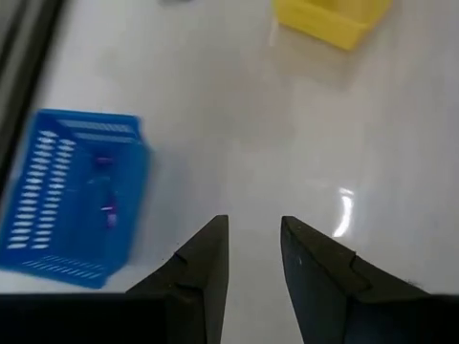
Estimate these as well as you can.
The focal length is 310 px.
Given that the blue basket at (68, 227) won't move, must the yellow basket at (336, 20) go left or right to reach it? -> left
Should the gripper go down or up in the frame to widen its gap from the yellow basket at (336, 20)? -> down
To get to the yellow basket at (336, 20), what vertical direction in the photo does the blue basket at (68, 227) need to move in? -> up
